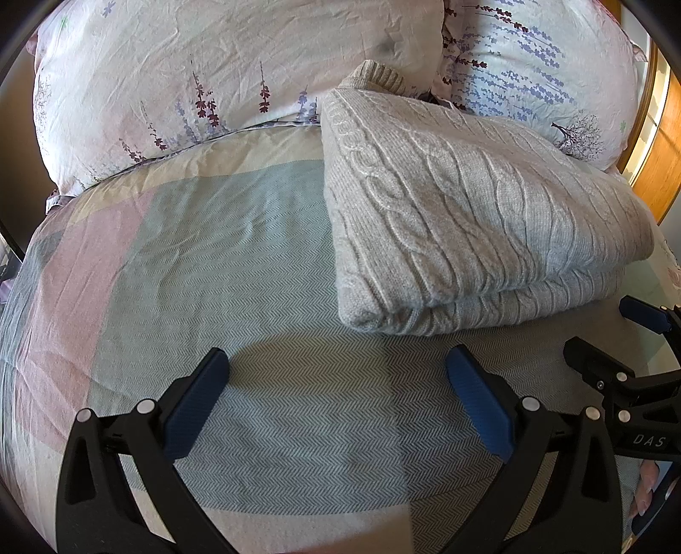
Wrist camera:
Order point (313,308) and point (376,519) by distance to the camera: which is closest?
point (376,519)
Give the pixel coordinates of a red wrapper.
no red wrapper visible
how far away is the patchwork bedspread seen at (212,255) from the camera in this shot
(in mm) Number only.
163
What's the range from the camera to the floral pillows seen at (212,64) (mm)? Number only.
173
